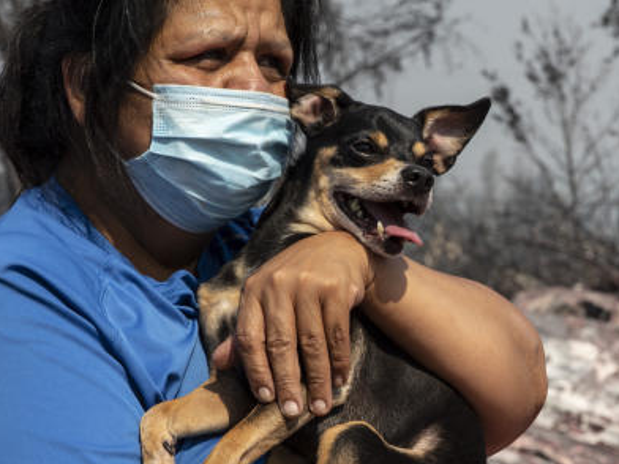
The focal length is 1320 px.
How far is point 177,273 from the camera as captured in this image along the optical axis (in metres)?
2.24

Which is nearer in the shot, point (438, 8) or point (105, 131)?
point (105, 131)

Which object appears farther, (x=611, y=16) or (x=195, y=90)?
(x=611, y=16)

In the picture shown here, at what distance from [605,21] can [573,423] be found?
1182cm

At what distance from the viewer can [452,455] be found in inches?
92.0

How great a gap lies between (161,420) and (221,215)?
489 mm

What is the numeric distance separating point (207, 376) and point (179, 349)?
0.07 meters

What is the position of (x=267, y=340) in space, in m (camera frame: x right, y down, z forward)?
(-0.06, 0.16, 1.95)

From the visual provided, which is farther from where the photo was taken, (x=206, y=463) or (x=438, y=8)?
(x=438, y=8)

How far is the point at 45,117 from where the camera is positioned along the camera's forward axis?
223 centimetres

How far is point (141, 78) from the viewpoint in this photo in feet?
7.08

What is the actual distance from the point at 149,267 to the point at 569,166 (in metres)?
14.6

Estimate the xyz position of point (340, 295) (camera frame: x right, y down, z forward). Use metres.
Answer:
(0.05, 0.09, 1.95)

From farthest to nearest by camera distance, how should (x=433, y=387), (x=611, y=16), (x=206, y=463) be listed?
(x=611, y=16), (x=433, y=387), (x=206, y=463)

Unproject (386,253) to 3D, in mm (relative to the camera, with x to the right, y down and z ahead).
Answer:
(133, 37, 2280)

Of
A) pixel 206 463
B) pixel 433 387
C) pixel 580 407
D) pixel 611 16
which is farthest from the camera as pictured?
pixel 611 16

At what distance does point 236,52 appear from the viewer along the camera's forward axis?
2206 millimetres

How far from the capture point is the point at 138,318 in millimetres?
2019

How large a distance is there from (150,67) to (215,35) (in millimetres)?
116

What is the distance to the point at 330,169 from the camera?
2565 mm

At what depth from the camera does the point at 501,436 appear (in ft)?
7.95

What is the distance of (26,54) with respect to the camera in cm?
232

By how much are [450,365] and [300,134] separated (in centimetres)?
72
